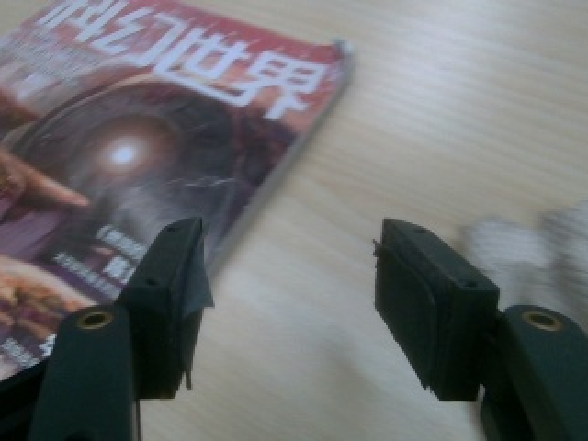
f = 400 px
range to point [390, 33] (meters): 0.227
point-to-point distance point [96, 166]–point [30, 252] (meters): 0.045
distance camera to point [410, 324] (meters): 0.085
point [120, 335] observed depth (meters): 0.062
nearer to lens (point [563, 125] / point [30, 252]): point [30, 252]
